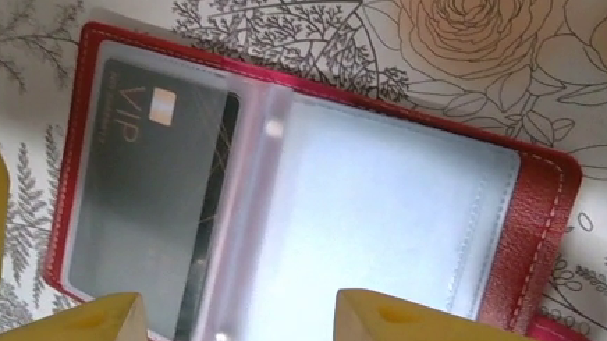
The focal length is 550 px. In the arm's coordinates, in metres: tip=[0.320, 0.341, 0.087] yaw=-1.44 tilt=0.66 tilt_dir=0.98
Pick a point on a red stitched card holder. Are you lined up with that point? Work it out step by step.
Red stitched card holder: at (234, 191)
Where the gripper would land if lowered vertically: (362, 227)
Offset right in the picture ~ -0.041 m
Offset up in the picture ~ 0.007 m
Picture right, in the arm's axes = (cos(yaw), sin(yaw)) = (cos(-1.44), sin(-1.44)) = (0.130, -0.991)
Picture up, in the arm's axes = (-sin(yaw), cos(yaw)) = (0.991, 0.130)
Move = offset right * picture right + offset up * picture up = -0.041 * (0.130, -0.991) + 0.007 * (0.991, 0.130) = (0.002, 0.042) m
Goal = tip + move = (0.320, 0.341) + (0.002, 0.042) = (0.322, 0.383) m
Distance to move = sqrt(0.002**2 + 0.042**2) = 0.042 m
Lined up (within 0.02 m)? 0.042 >= 0.02, so no
